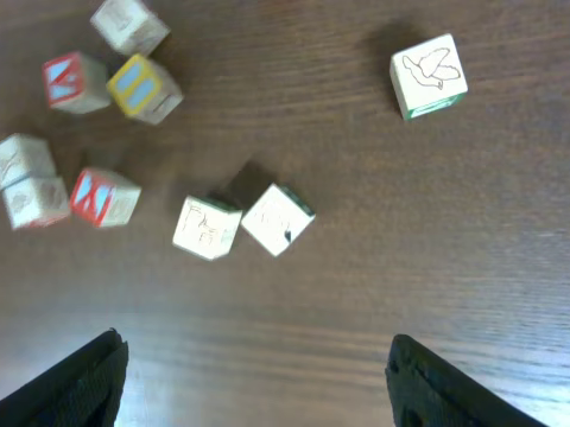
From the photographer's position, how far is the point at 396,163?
23.7 cm

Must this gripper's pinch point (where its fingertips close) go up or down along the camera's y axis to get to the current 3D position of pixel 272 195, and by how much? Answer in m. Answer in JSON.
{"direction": "up", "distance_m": 0.045}

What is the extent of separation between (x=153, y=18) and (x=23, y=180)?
5.81 inches

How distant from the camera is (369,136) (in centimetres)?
24.0

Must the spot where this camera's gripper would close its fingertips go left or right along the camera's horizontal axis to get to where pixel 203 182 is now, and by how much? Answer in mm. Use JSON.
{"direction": "left", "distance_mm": 49}

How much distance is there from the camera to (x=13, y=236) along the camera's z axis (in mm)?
304

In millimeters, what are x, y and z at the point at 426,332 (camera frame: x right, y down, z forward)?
(85, 72, 238)

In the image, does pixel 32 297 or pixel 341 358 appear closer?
pixel 341 358

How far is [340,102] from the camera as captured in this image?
0.795 feet

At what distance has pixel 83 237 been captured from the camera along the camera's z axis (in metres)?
0.29

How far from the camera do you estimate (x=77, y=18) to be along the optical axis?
0.28 meters

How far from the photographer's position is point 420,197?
0.23 m

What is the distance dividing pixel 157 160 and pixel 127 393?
180 millimetres

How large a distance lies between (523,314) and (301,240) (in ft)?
0.43

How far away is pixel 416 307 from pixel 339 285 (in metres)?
0.05

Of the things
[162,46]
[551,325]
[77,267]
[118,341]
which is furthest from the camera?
[77,267]

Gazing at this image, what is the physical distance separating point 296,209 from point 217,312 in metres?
0.10

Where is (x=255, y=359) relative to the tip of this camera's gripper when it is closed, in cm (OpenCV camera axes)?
(-1.2, 6.6, 16.8)

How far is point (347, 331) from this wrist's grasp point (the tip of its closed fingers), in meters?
0.17

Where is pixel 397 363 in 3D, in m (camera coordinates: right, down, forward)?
(0.026, 0.035, 0.091)

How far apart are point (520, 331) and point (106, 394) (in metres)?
0.23

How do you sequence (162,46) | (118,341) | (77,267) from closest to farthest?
(118,341) → (162,46) → (77,267)

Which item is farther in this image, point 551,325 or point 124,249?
point 124,249

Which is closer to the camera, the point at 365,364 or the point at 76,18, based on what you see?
the point at 365,364

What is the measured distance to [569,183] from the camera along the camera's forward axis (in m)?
0.22

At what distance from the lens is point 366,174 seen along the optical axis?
24.1 cm

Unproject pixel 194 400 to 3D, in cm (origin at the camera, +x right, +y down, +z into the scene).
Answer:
(-6.6, 13.6, 27.5)
